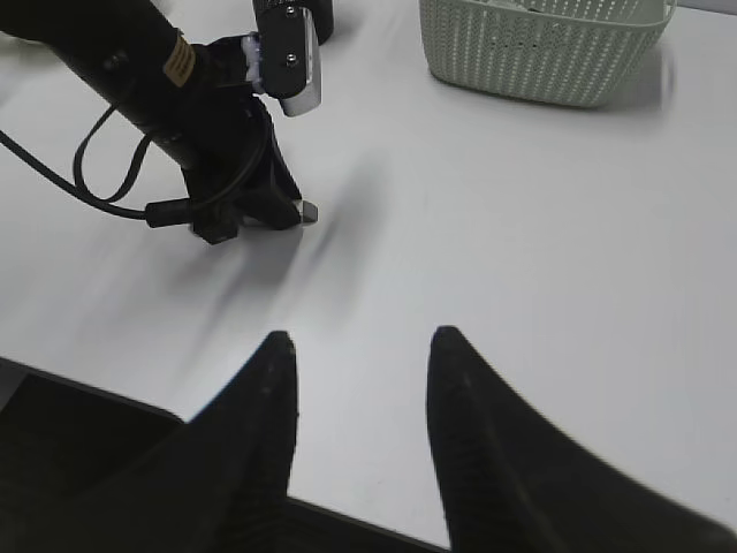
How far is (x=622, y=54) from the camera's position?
42.3cm

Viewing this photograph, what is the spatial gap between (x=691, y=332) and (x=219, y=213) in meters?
0.298

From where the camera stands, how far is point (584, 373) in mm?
337

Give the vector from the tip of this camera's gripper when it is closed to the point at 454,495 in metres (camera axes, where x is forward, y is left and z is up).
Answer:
(-0.023, -0.016, -0.016)

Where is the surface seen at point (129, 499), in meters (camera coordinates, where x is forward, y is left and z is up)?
(0.064, 0.027, -0.027)

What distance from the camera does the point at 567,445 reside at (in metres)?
0.078

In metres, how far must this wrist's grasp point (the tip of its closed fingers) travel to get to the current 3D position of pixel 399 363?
0.225

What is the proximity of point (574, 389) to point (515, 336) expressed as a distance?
0.147 ft

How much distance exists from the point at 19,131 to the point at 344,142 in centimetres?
26.4

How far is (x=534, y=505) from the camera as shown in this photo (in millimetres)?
63

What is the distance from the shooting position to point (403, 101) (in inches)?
19.12

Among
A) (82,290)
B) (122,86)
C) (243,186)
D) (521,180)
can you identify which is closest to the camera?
(122,86)

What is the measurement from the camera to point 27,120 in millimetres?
468

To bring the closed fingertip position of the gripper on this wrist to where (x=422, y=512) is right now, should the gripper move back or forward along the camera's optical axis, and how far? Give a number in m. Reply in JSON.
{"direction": "forward", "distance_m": 0.174}

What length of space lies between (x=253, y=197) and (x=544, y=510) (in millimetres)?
307

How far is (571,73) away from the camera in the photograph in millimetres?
446

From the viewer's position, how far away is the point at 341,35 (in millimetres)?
545

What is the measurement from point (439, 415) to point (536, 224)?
1.050 ft

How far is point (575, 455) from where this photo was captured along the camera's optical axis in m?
0.075

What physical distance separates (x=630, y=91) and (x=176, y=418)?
17.43 inches

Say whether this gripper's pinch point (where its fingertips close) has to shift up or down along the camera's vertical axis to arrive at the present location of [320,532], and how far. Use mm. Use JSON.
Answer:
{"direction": "down", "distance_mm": 122}

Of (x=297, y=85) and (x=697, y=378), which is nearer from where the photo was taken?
(x=297, y=85)

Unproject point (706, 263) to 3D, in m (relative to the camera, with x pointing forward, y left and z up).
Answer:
(0.384, -0.226, -0.006)

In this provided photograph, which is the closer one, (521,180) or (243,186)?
(243,186)

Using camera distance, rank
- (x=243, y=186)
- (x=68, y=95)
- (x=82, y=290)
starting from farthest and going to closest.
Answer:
(x=68, y=95) → (x=82, y=290) → (x=243, y=186)

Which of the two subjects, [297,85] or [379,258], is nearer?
[297,85]

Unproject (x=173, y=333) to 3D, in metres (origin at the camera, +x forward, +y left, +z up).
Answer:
(0.355, 0.123, -0.049)
